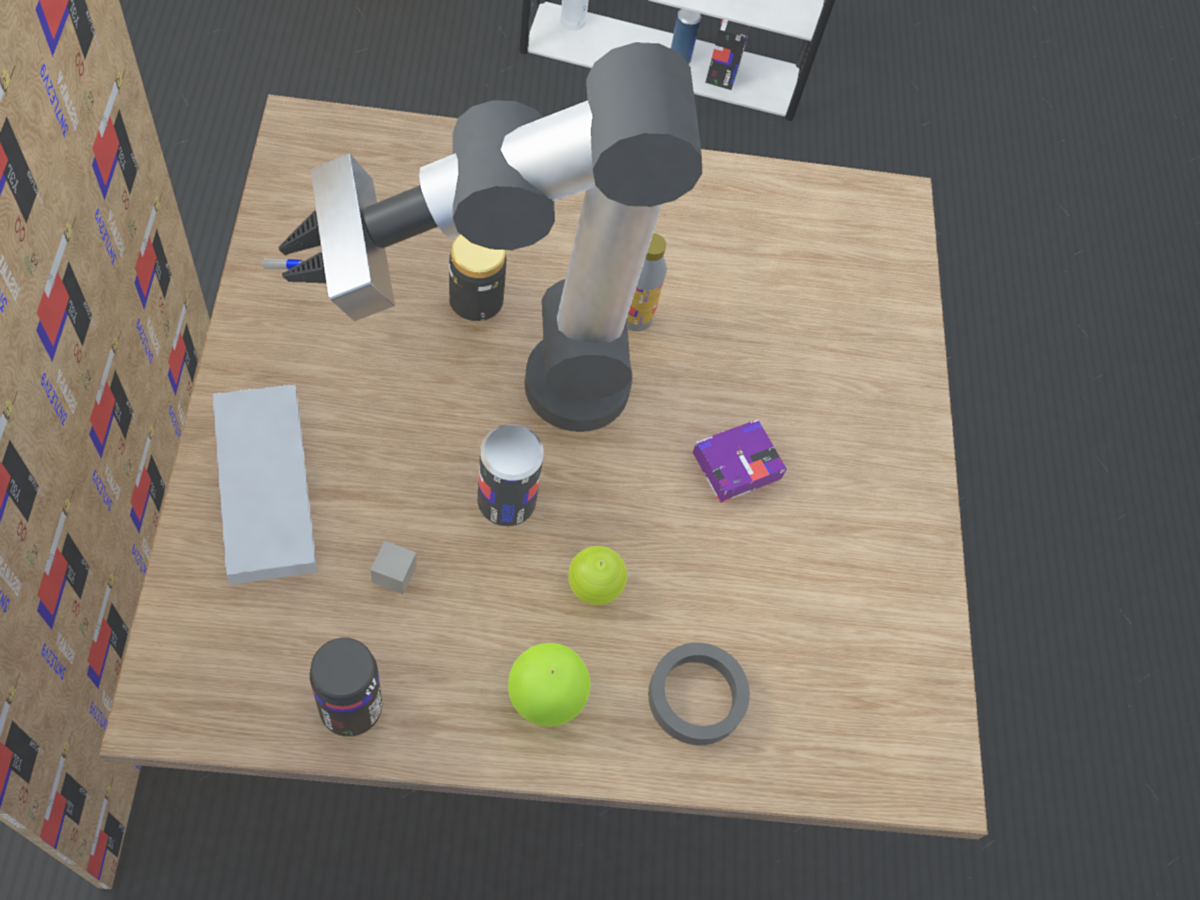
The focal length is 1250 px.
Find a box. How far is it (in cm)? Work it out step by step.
Location: (739, 460)
Edges: (704, 473), (773, 446)
Size in pixels = sqrt((773 - 704)^2 + (473 - 446)^2) = 74 px
True size ≈ 8.8 cm
Depth = focal length * true size / size in pixels = 1250 * 8.8 / 74 = 148.6 cm
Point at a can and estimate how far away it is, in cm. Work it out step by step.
Location: (509, 474)
Edges: (479, 473), (539, 477)
Size in pixels = sqrt((539 - 479)^2 + (477 - 473)^2) = 60 px
True size ≈ 6.2 cm
Depth = focal length * true size / size in pixels = 1250 * 6.2 / 60 = 129.2 cm
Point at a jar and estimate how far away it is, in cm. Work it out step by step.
Location: (476, 280)
Edges: (449, 276), (504, 280)
Size in pixels = sqrt((504 - 449)^2 + (280 - 276)^2) = 55 px
True size ≈ 6.4 cm
Depth = focal length * true size / size in pixels = 1250 * 6.4 / 55 = 145.5 cm
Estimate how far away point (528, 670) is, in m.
1.234
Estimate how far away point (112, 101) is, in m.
1.546
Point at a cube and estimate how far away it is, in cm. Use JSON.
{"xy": [393, 567], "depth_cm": 130.7}
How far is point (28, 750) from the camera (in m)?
1.500
